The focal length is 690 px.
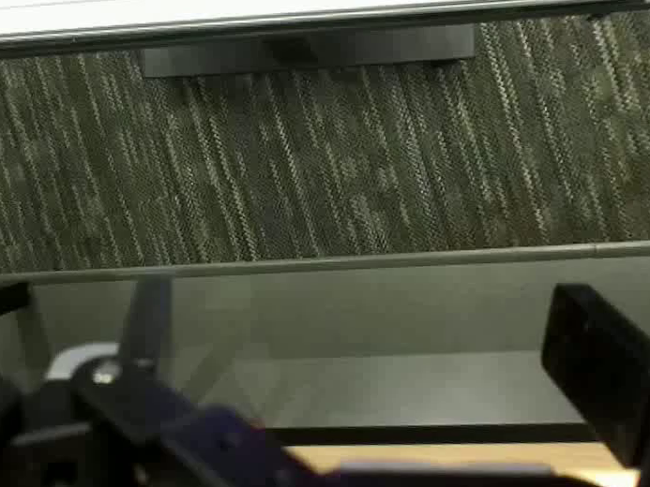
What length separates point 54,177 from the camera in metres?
1.274

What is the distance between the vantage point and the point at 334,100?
1.217m

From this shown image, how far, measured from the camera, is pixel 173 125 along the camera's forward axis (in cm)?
124.7

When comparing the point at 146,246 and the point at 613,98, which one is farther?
the point at 146,246

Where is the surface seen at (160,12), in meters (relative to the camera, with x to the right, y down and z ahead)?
(-0.093, -0.131, 0.378)

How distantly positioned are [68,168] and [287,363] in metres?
0.557

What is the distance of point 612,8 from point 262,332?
3.134ft

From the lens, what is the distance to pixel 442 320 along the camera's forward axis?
1.218 m

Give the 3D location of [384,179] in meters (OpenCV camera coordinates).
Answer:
(0.100, -0.112, 1.220)

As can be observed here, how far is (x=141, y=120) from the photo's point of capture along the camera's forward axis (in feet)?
4.110

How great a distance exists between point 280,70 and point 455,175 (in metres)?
0.355

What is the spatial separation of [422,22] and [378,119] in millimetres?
813

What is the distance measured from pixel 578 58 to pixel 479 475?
1.198m

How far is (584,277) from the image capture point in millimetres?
1187

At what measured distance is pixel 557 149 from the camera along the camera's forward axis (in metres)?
1.193

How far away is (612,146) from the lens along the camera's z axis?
3.895 feet

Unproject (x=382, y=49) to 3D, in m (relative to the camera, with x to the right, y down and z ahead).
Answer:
(0.094, -0.330, 1.181)

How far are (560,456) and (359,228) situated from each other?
3.007ft

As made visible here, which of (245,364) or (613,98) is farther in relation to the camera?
(245,364)

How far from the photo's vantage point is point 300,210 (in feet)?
4.056
